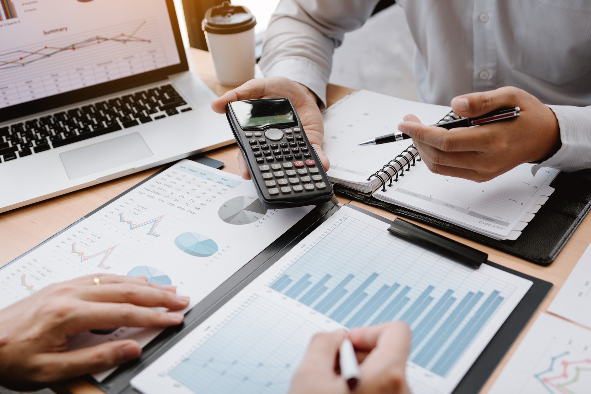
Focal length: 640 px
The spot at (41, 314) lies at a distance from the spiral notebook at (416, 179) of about thirty-nine centimetres.
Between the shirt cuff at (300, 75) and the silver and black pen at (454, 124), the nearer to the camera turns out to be the silver and black pen.
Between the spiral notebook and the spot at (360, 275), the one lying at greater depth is the spiral notebook.
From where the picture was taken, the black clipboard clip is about sixty centimetres away.
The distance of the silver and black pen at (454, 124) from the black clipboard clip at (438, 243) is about twelve centimetres.
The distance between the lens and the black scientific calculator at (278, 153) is sixty-seven centimetres.
